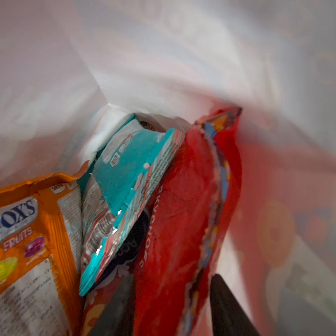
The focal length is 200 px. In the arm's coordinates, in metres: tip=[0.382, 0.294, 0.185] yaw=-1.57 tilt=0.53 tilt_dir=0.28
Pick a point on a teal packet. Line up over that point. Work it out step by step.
Teal packet: at (126, 175)
Where the gripper would land: (172, 279)
Gap right in the image ~ -0.043 m
Gap up in the image ~ 0.050 m
Image right, in the arm's axes = (cos(yaw), sin(yaw)) = (cos(-1.57), sin(-1.57)) = (0.001, -1.000)
Image up, in the arm's axes = (-sin(yaw), cos(yaw)) = (1.000, 0.001)
Move = gap right * image right + gap up * image up = -0.043 * (0.001, -1.000) + 0.050 * (1.000, 0.001) = (0.050, 0.043) m
New position = tip + move = (0.382, 0.294) + (0.050, 0.043) = (0.432, 0.337) m
Distance to move = sqrt(0.050**2 + 0.043**2) = 0.066 m
Already lined up (within 0.02 m)? 0.066 >= 0.02, so no
